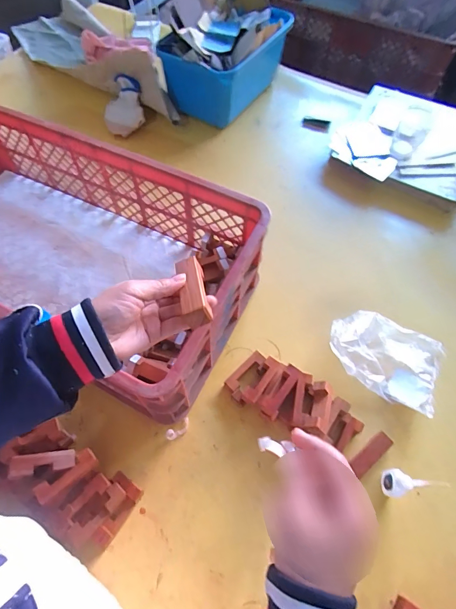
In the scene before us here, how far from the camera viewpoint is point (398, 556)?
498 millimetres

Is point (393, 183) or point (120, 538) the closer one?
point (120, 538)

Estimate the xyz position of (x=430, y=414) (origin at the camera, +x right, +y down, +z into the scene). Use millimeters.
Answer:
(288, 154, 538)

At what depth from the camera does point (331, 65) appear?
1234 millimetres

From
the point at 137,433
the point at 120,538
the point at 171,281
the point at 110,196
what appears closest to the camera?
the point at 171,281

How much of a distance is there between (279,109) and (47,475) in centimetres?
92.6

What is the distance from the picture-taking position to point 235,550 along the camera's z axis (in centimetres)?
48.3

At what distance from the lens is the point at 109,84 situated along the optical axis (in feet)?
2.736

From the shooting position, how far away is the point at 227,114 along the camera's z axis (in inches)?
32.91

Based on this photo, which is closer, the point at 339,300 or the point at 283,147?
the point at 339,300

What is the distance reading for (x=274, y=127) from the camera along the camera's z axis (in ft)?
2.796

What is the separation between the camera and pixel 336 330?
606 millimetres

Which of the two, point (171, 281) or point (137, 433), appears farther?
point (137, 433)

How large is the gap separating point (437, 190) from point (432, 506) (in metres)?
0.576

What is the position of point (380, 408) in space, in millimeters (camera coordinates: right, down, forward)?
(230, 155, 566)

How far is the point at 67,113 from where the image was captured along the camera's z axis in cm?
94.4

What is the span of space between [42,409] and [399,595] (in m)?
0.492

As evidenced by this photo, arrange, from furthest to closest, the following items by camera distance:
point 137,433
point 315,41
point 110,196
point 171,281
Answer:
point 315,41 → point 110,196 → point 137,433 → point 171,281

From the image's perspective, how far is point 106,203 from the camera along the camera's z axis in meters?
0.706

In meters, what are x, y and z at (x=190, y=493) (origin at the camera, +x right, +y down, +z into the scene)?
(-0.056, 0.265, 0.515)

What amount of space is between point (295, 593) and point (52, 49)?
1.344m

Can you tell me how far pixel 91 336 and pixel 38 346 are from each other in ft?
0.137

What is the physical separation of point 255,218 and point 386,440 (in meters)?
0.375
